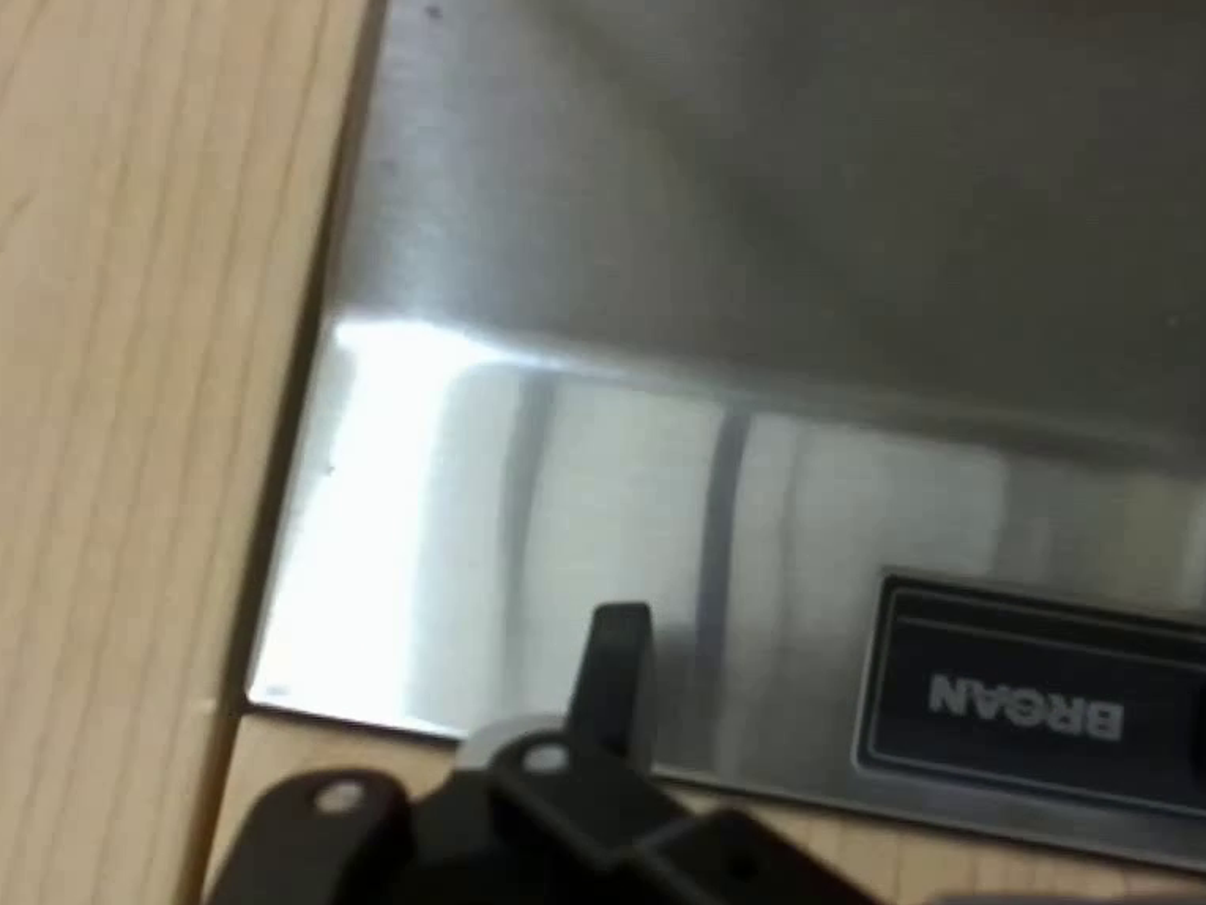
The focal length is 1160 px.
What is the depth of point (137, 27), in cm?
20.1
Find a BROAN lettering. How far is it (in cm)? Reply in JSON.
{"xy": [1079, 716], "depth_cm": 17.5}
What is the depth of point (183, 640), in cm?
18.4
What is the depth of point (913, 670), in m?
0.177
